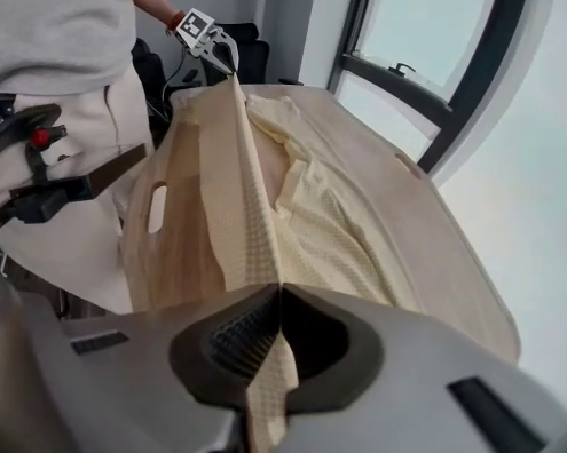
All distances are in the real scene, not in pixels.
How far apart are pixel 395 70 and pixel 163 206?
119.5 centimetres

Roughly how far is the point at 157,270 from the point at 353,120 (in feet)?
2.463

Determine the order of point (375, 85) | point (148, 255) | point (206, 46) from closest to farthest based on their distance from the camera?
point (148, 255), point (206, 46), point (375, 85)

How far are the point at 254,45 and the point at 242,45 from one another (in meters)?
0.094

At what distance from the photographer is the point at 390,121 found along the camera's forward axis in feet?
2.497

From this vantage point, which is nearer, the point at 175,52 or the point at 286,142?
the point at 286,142

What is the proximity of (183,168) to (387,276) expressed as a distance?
1.434 feet

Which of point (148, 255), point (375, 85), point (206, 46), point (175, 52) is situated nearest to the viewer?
point (148, 255)

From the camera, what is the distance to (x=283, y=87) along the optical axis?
0.678 m

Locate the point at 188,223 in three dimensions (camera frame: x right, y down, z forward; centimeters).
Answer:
(-15.7, -0.1, 26.5)

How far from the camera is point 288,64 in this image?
95.9cm

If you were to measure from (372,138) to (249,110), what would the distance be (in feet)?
1.449

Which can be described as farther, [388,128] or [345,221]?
[388,128]

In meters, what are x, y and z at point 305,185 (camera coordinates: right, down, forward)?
(0.040, -0.074, 0.308)

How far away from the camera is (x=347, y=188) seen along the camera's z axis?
1.162 feet

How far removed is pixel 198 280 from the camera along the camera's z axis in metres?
0.225

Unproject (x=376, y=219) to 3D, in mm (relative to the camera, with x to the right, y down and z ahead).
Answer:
(187, -11, 325)

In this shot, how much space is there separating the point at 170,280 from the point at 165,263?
0.091ft

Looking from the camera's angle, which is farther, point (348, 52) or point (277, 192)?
point (348, 52)

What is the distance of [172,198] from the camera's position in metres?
0.283

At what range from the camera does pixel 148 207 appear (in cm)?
26.6

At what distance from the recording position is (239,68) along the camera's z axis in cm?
91.7

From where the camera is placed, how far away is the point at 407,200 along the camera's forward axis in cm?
37.3
